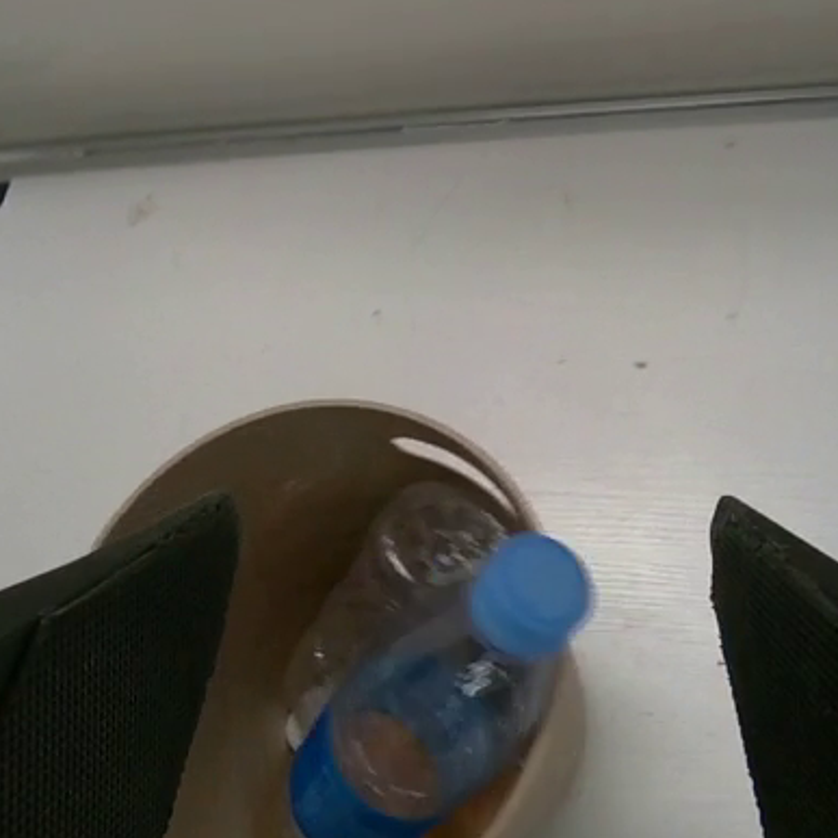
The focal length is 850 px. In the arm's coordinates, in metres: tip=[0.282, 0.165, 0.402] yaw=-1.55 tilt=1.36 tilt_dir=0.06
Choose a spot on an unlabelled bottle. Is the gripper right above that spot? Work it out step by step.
Unlabelled bottle: pixel (406, 551)
Where the gripper would land: (550, 633)
Gap right in the picture ≈ -0.066 m
Gap up in the picture ≈ 0.050 m
Picture right, in the arm's axes = (cos(yaw), sin(yaw)) = (cos(-1.55), sin(-1.55)) = (0.021, -1.000)
Picture up, in the arm's axes = (-sin(yaw), cos(yaw)) = (1.000, 0.021)
Move = gap right × picture right + gap up × picture up = -0.066 × (0.021, -1.000) + 0.050 × (1.000, 0.021) = (0.049, 0.067) m
New position = tip + move = (0.282, 0.165) + (0.049, 0.067) = (0.331, 0.232) m
Distance to move = √(0.049² + 0.067²) = 0.083 m
Lined up (within 0.02 m)? 0.083 ≥ 0.02, so no
